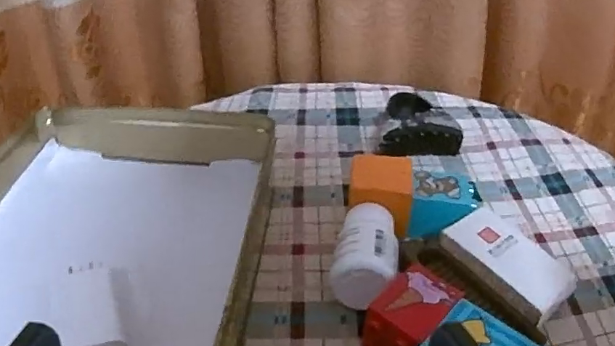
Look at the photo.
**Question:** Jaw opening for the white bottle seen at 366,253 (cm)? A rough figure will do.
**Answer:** 3

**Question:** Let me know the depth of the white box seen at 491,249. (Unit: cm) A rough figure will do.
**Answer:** 21

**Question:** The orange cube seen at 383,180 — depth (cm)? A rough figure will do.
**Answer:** 25

